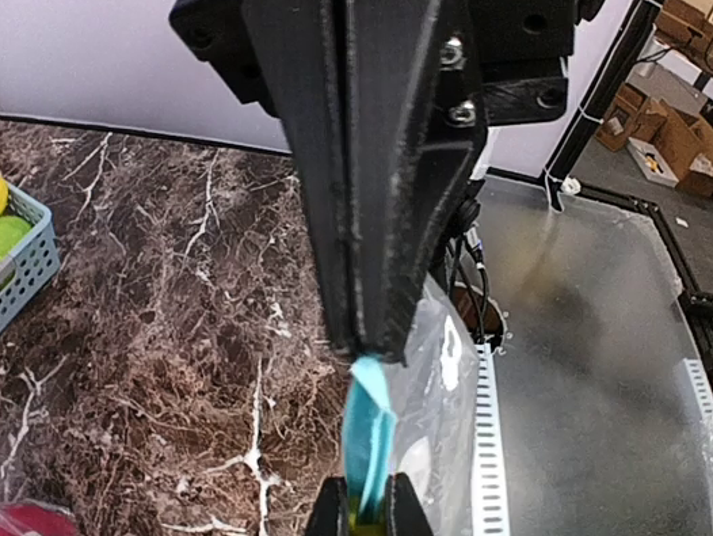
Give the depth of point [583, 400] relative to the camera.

It's roughly 18.8 inches from the lens.

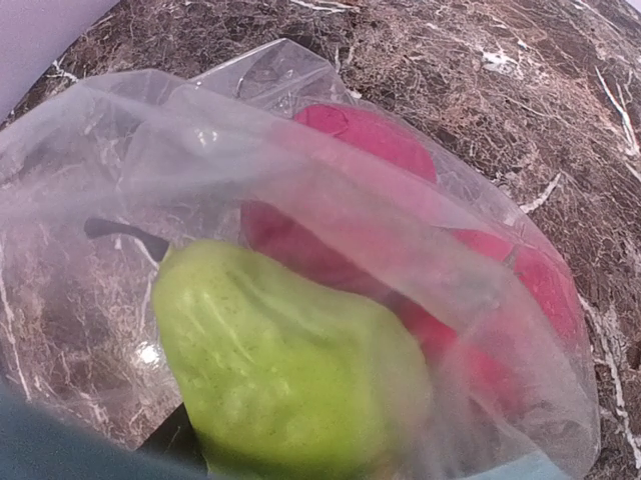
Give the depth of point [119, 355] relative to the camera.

It's roughly 7.5 inches from the lens.

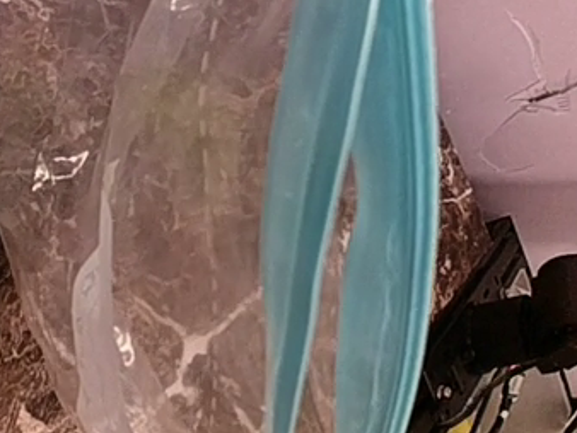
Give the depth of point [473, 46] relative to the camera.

It's roughly 25.3 inches from the lens.

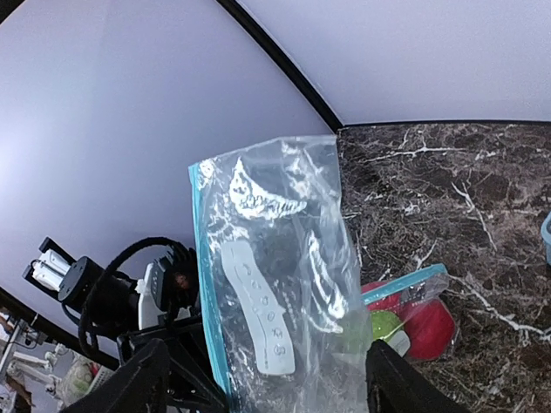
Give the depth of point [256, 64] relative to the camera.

It's roughly 31.7 inches from the lens.

